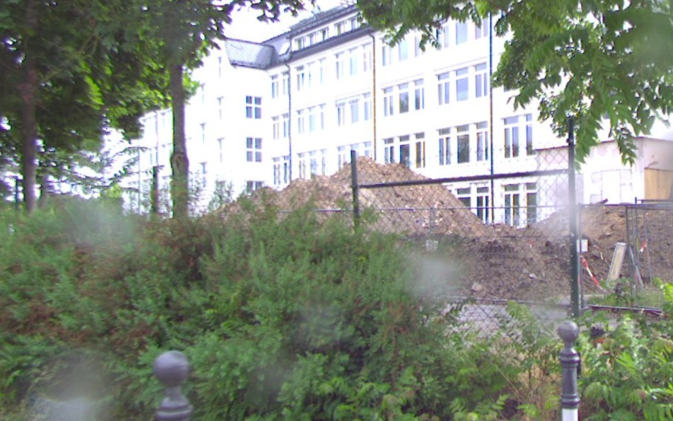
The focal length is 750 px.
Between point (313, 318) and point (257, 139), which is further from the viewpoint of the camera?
point (257, 139)

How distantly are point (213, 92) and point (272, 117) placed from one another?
20.0 ft

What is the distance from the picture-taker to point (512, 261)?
16.8 m

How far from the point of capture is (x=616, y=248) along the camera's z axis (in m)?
14.4

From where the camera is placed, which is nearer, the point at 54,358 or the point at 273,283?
the point at 273,283

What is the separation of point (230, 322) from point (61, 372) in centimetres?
194

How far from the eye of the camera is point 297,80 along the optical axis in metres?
71.1

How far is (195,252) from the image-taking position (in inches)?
267

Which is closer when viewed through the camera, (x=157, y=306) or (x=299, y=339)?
(x=299, y=339)

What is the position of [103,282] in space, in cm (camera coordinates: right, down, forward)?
(-194, 59, 676)

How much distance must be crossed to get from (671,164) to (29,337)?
36.2m

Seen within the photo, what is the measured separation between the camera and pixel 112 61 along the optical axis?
13963mm

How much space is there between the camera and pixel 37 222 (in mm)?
7377

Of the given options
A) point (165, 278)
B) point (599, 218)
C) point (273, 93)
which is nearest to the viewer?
point (165, 278)

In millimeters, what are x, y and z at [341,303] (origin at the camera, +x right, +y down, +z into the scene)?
(52, 649, 5542)

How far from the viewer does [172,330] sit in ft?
19.3

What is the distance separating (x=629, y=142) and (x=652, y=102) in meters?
0.38

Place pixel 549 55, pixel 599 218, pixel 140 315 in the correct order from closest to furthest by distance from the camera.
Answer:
1. pixel 549 55
2. pixel 140 315
3. pixel 599 218

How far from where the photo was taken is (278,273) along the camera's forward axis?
549 centimetres

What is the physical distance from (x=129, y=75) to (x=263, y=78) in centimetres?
6211

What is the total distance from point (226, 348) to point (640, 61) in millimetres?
3415

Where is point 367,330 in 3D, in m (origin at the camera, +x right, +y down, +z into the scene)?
(0.24, 0.85, 5.56)

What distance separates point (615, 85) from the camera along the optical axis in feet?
14.3
